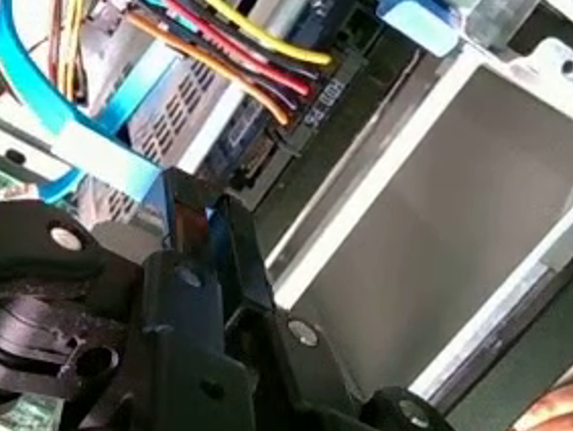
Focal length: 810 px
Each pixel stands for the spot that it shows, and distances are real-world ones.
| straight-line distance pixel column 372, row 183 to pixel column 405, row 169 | 111 millimeters |
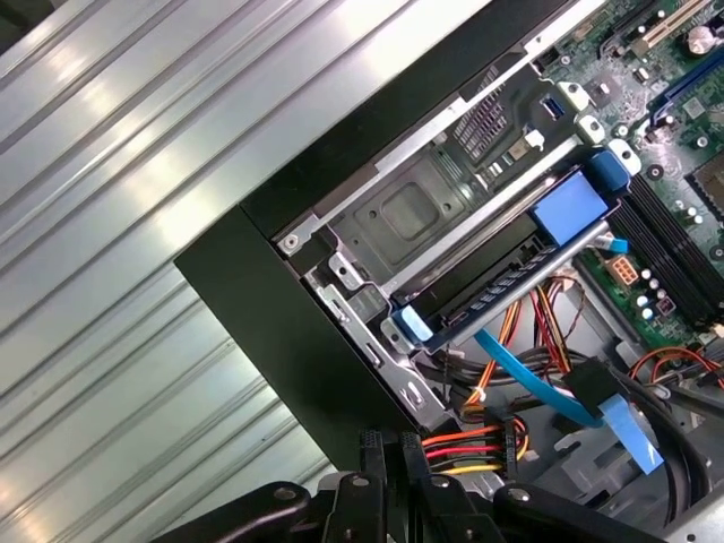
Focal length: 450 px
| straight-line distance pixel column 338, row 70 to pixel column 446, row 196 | 130 millimeters |
